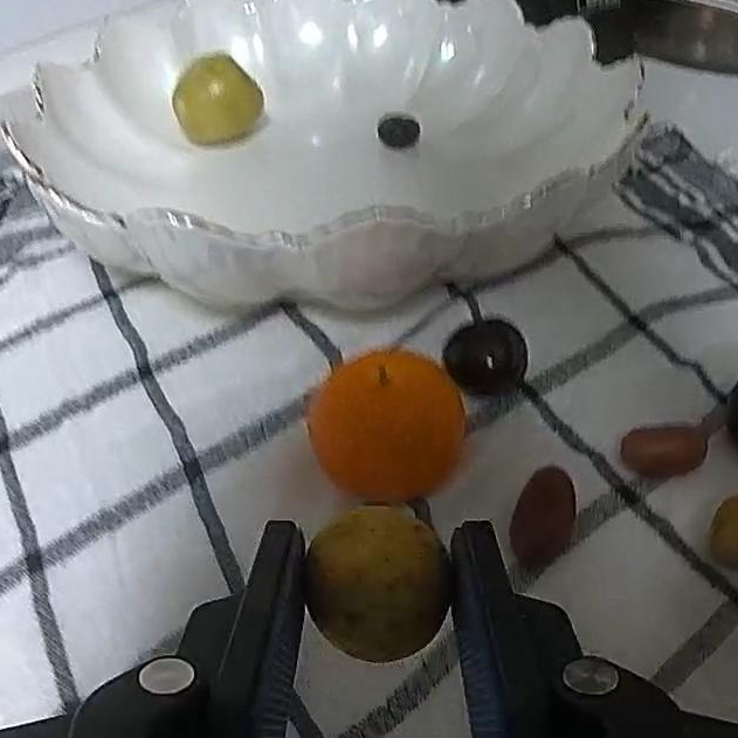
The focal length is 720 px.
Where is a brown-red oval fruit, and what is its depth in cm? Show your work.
Pixel: (543, 515)
Edges: (532, 575), (554, 466)
Size in the image = sqrt((554 - 532)^2 + (575 - 466)^2) = 111 px
Actual size: about 3.3 cm
Depth = focal length * actual size / size in the image = 720 * 3.3 / 111 = 21.4 cm
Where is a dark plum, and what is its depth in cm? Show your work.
Pixel: (484, 357)
Edges: (484, 318), (484, 397)
Size in the image = 397 - 318 = 79 px
Actual size: about 2.7 cm
Depth = focal length * actual size / size in the image = 720 * 2.7 / 79 = 24.6 cm
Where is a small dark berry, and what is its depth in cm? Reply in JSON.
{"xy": [397, 132], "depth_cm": 35.2}
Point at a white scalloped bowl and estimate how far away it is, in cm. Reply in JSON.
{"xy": [338, 255], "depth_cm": 21.6}
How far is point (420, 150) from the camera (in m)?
0.358
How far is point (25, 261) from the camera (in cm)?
31.1
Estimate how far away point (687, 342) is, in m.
0.265
